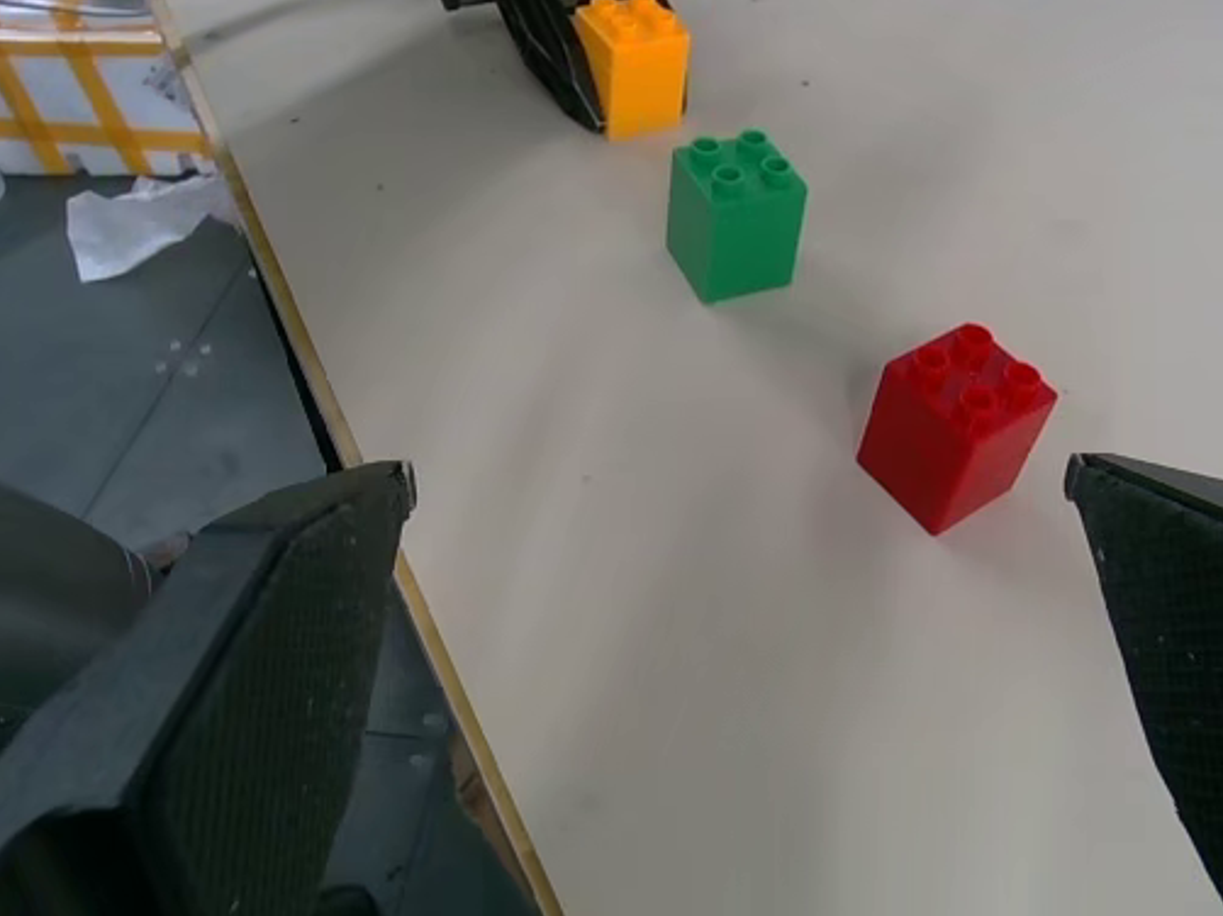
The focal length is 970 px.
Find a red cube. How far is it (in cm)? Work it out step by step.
Pixel: (958, 422)
Endpoints: (885, 490), (1018, 358)
Size in the image = √((1018 − 885)² + (490 − 358)²) = 187 px
Actual size ≈ 4.7 cm
Depth = focal length × actual size / size in the image = 970 × 4.7 / 187 = 24.4 cm
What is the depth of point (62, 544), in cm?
42.8
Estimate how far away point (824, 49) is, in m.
0.42
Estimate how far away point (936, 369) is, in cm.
23.5
